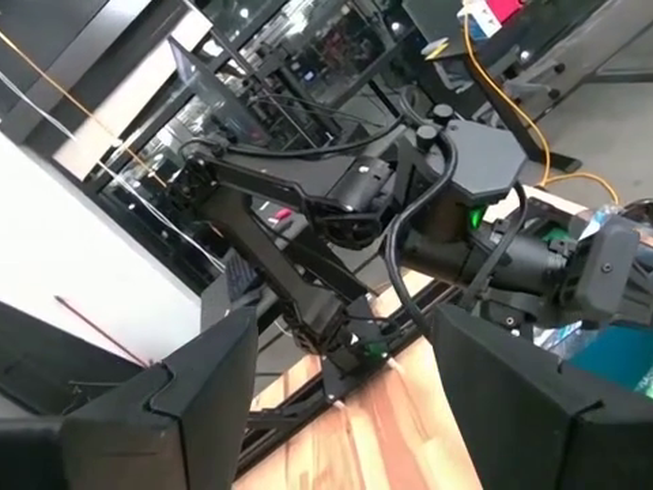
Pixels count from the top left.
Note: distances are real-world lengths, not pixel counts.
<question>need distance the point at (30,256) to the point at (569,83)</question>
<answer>~420 cm</answer>
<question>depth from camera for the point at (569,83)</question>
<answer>Looks like 302 cm.</answer>
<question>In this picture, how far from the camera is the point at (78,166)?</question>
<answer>It's about 343 cm away.</answer>
